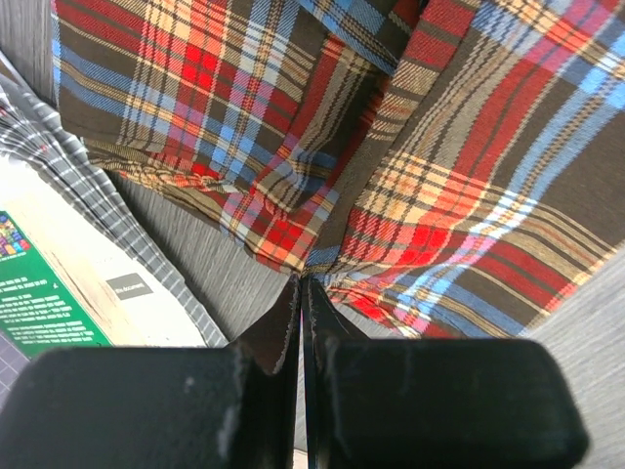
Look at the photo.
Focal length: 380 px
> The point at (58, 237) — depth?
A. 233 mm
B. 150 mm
A
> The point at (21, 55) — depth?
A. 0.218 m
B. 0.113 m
A
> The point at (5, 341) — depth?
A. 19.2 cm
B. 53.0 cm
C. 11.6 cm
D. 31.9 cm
D
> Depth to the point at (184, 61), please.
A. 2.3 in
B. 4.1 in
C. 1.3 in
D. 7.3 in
D
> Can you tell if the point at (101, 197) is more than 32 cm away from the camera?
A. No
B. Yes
A
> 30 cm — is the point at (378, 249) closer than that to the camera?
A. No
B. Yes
B
